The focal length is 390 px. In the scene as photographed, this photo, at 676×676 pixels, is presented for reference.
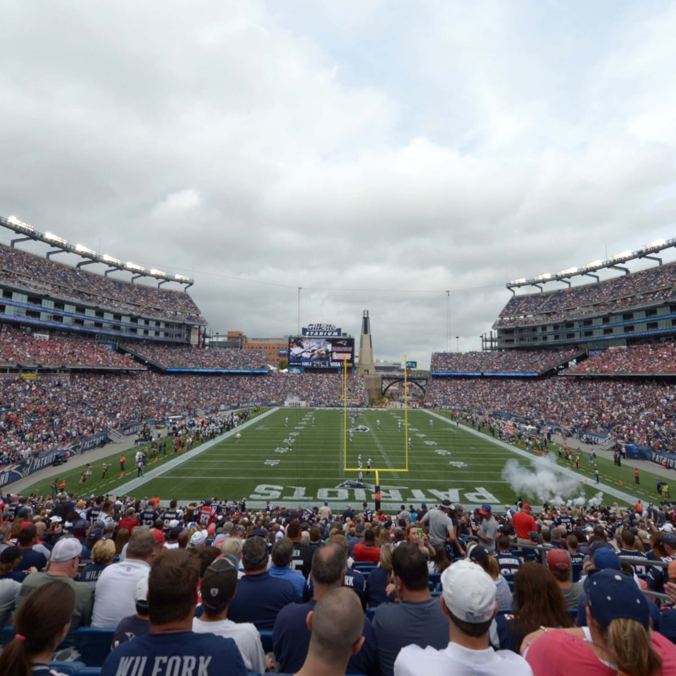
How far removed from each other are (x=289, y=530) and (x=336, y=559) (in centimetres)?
369

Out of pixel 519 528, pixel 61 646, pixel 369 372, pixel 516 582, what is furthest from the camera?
pixel 369 372

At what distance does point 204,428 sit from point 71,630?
102ft

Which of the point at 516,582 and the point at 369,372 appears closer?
the point at 516,582

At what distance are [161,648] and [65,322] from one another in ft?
202

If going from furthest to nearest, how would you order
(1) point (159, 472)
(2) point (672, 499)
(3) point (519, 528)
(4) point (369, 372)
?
(4) point (369, 372)
(1) point (159, 472)
(2) point (672, 499)
(3) point (519, 528)

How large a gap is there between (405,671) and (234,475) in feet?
71.8

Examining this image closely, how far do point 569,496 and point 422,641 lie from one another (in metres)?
20.7

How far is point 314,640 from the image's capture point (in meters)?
1.74

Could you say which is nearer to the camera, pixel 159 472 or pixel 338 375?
pixel 159 472

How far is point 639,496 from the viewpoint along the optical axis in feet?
62.7

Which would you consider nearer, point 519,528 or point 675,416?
point 519,528

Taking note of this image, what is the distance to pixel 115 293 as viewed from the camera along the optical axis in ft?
208

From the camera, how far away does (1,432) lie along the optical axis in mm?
25172

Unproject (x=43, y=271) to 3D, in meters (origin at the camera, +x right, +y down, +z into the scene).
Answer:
(-39.15, -8.86, 51.47)

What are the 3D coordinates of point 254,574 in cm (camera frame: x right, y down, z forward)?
(-73, 209, 342)

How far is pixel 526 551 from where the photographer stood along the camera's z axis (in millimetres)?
7633

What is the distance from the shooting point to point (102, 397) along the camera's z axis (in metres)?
38.8

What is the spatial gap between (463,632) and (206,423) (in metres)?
36.1

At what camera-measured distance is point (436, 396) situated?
212ft

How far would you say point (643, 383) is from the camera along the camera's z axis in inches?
1682

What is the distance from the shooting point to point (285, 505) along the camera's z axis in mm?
17406

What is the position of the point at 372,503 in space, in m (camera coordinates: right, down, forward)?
(1.61, 7.72, 18.05)
